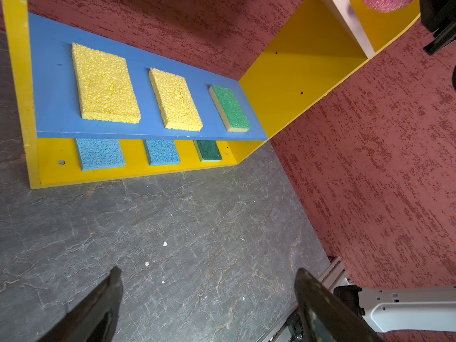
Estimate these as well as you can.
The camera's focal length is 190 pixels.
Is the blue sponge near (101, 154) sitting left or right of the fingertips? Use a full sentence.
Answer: The lateral correction needed for the blue sponge near (101, 154) is to the left.
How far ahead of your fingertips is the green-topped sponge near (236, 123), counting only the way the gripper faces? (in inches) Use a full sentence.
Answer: Counting only the direction the gripper points, the green-topped sponge near (236, 123) is ahead of the jaw tips by 14.8 inches.
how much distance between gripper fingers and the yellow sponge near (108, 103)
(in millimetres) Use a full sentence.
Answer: The yellow sponge near (108, 103) lies roughly 265 millimetres from the fingertips.
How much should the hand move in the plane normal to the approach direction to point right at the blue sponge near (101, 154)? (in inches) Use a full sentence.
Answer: To center the blue sponge near (101, 154) on the tool axis, the gripper moves 8.0 inches left and 2.1 inches down.
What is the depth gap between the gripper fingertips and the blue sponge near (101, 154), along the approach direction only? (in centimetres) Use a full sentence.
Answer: The remaining forward travel before the fingers are even with the blue sponge near (101, 154) is 28.6 centimetres.
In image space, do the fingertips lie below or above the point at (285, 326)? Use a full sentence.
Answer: In the picture, the fingertips are above the point at (285, 326).
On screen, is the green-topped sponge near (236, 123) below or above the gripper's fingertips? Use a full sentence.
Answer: The green-topped sponge near (236, 123) appears above the gripper's fingertips in the 2D image.
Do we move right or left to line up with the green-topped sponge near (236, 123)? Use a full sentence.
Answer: For alignment with the green-topped sponge near (236, 123), the direction of travel is right.
